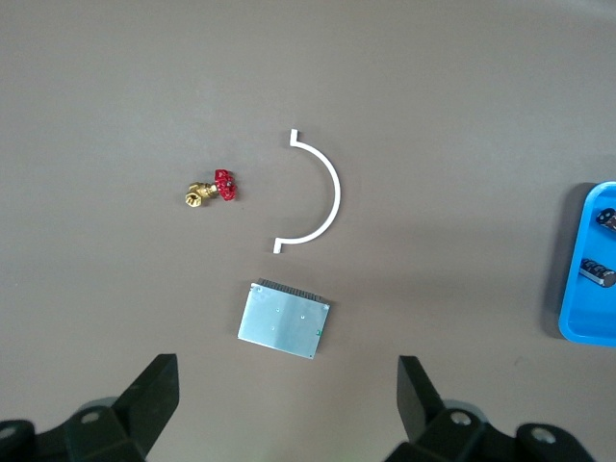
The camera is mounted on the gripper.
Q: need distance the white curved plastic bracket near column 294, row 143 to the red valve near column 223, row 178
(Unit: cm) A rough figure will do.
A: 12
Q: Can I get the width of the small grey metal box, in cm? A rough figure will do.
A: 13
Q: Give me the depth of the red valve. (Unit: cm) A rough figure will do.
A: 57
